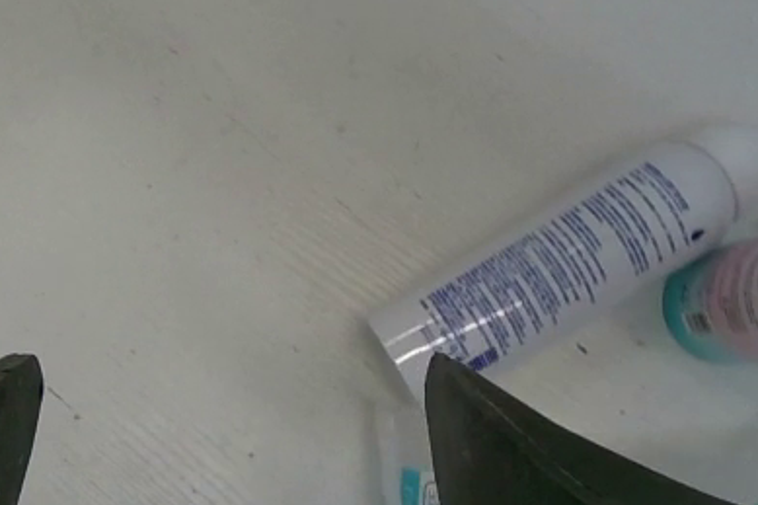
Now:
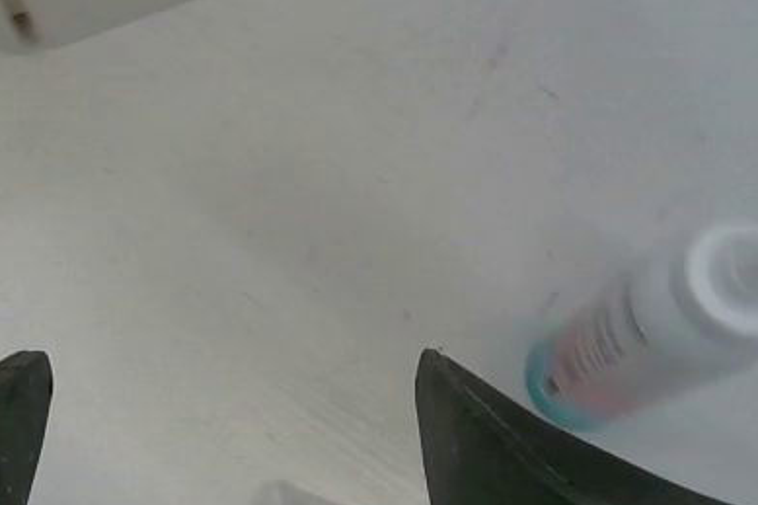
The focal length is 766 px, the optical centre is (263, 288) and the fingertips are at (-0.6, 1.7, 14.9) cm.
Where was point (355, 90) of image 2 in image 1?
out of view
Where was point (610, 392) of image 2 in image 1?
out of view
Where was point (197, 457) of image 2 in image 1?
[292, 385]
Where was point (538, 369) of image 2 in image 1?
[682, 301]
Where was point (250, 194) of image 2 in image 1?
[342, 77]
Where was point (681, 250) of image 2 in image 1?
out of view
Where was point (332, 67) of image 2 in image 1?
out of view
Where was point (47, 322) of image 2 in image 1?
[114, 235]
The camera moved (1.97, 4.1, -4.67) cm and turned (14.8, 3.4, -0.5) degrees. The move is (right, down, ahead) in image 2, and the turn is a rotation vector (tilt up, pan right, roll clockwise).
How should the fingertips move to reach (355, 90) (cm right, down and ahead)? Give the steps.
Match in image 1: out of view, so can't triangulate
Depth ≈ 37.8 cm
Right of the camera = (x - centre x) * depth / focal length = (355 - 263) * 37.8 / 766 = 4.5 cm
Down from the camera = (y - centre y) * depth / focal length = (90 - 288) * 37.8 / 766 = -9.8 cm
Offset = (right, down, depth) - fingertips = (4.5, -9.8, 37.8) - (-0.6, 1.7, 14.9) = (5.1, -11.5, 22.9) cm
Between the fingers? no
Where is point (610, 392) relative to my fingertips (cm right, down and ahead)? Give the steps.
Match in image 1: out of view, so can't triangulate
Depth ≈ 27.7 cm
Right of the camera ≈ 12.7 cm
Down from the camera ≈ 3.8 cm
Offset = (right, down, depth) - fingertips = (12.7, 3.8, 27.7) - (-0.6, 1.7, 14.9) = (13.3, 2.1, 12.8) cm
Between the fingers? no
